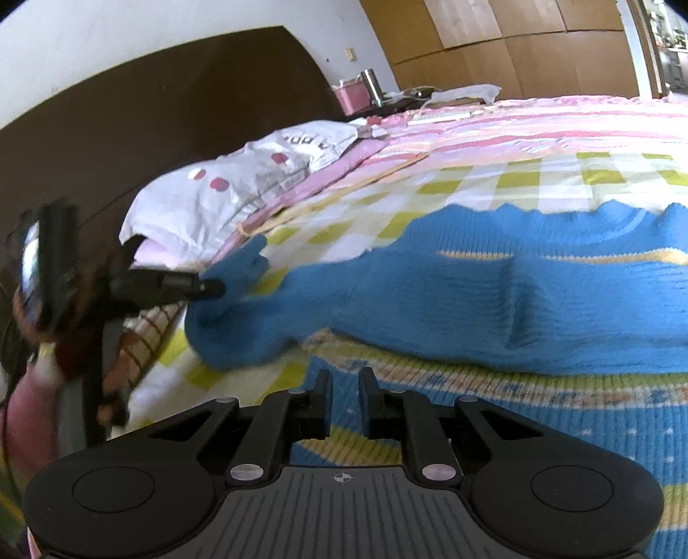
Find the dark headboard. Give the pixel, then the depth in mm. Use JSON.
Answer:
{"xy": [146, 112], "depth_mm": 770}

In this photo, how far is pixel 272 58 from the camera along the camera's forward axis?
112.5 centimetres

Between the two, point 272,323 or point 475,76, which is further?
point 475,76

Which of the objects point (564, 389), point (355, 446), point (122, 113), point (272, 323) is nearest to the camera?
point (564, 389)

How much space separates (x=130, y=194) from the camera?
2.460ft

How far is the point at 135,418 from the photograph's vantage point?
26.2 cm

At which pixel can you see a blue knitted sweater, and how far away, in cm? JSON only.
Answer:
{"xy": [496, 296], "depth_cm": 19.4}

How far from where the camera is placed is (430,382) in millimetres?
175

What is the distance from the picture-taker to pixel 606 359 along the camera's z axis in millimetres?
126

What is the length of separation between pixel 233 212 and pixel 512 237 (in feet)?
1.522

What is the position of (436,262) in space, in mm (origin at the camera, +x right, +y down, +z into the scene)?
(70, -13, 241)

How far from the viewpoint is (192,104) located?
88.4cm

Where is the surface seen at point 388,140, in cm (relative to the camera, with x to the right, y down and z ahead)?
(12.9, -40.6, 88.9)

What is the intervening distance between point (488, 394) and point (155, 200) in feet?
2.160

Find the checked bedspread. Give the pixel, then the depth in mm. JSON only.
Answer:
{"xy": [475, 179], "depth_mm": 413}

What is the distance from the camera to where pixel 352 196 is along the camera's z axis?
556 millimetres

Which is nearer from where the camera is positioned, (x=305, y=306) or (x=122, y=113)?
(x=305, y=306)

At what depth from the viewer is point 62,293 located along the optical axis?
0.146 meters

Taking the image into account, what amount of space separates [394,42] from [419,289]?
2.371 m
